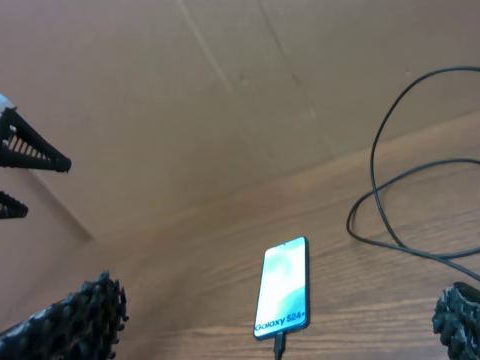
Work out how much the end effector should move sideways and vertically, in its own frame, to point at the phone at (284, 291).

Left 0.8 cm and down 24.9 cm

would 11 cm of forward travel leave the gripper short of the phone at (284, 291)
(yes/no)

Yes

